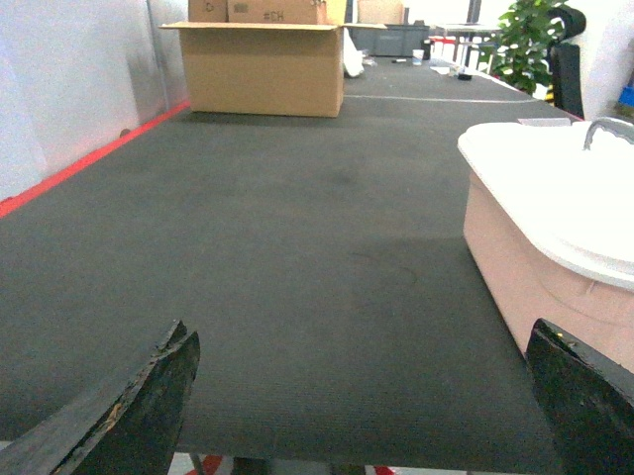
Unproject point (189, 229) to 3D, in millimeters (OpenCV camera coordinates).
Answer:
(-202, -24, 595)

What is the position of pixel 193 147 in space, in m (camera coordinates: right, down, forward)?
(-0.308, -0.229, 0.934)

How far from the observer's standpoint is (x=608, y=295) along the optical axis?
0.263m

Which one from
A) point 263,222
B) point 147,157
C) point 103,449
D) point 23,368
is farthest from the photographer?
point 147,157

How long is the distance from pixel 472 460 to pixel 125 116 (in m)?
1.105

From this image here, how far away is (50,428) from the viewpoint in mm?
65

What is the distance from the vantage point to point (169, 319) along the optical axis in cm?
42.5

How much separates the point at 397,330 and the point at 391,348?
0.089ft

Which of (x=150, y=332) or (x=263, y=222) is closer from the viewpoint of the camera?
(x=150, y=332)

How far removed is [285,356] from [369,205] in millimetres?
359

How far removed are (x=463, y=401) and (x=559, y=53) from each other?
186.2 cm

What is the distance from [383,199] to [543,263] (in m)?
0.402

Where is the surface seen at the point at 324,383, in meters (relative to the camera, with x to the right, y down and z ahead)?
(-0.001, 0.125, 0.358)

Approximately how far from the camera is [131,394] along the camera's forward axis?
72 mm

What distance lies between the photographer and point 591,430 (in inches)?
3.06

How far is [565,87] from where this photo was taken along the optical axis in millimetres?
1743

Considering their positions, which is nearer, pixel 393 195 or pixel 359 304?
pixel 359 304

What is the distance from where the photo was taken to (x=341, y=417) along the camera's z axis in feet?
1.102

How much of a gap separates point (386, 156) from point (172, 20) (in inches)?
36.09

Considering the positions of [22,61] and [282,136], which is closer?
[22,61]

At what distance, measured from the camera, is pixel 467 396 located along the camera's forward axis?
0.347 m

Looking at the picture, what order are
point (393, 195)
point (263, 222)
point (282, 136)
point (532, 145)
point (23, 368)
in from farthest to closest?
point (282, 136)
point (393, 195)
point (263, 222)
point (532, 145)
point (23, 368)

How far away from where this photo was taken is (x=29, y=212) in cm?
64.2
